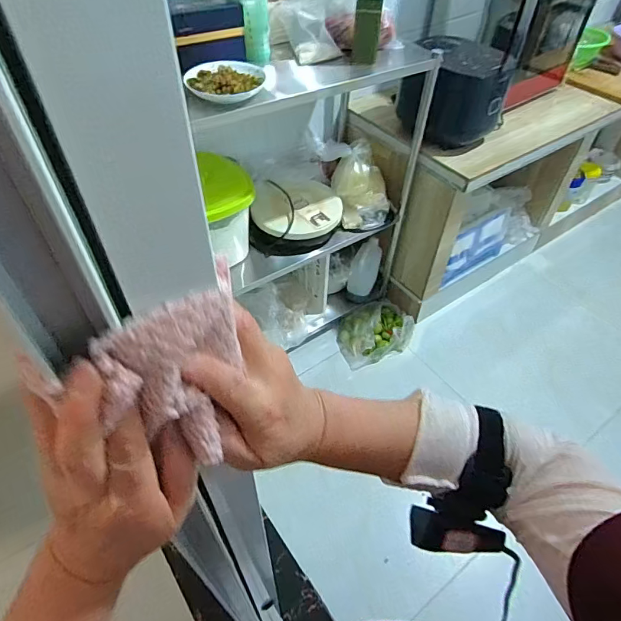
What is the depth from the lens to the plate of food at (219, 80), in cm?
95.5
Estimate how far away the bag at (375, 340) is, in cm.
172.3
